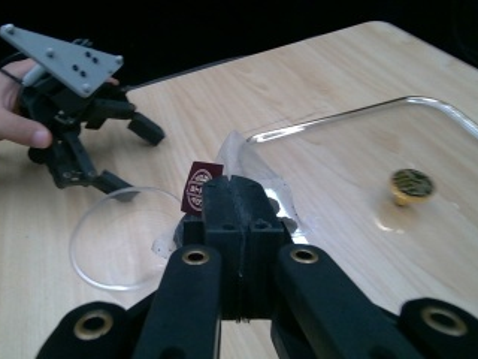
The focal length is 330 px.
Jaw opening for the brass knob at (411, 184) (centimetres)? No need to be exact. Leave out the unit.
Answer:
3
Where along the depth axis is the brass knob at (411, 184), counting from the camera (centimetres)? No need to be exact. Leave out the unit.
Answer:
27
